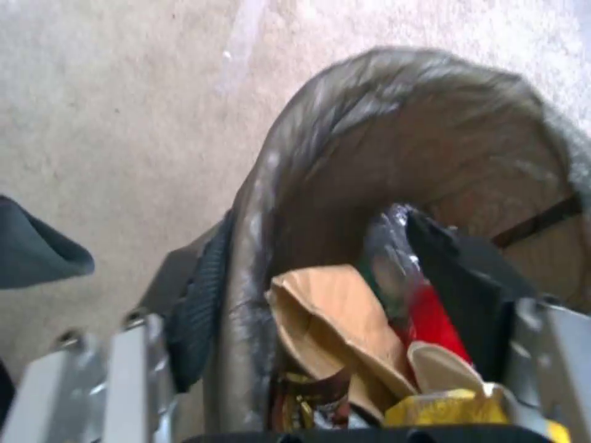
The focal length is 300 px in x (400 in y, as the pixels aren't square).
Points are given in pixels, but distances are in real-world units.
<question>How long would a straight line from pixel (x=134, y=32) to pixel (x=181, y=226) be?</question>
<answer>303 mm</answer>
<question>does pixel (x=134, y=32) sit closer to the lens than pixel (x=78, y=264) does</question>
<answer>No</answer>
<question>What's the z-distance of pixel (x=245, y=76) from the camera?</question>
<answer>527 mm</answer>
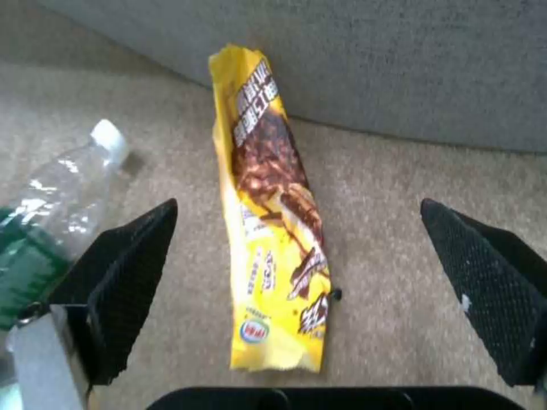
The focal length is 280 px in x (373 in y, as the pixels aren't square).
<question>How long would a straight line from pixel (x=354, y=21) to the yellow snack wrapper at pixel (x=273, y=216) be?</question>
<answer>117 mm</answer>
<question>does pixel (x=354, y=21) sit closer to the lens than pixel (x=370, y=75) does</question>
<answer>Yes</answer>
<question>What's the z-distance of the yellow snack wrapper at pixel (x=273, y=216) from the camera?</question>
<answer>219 mm</answer>
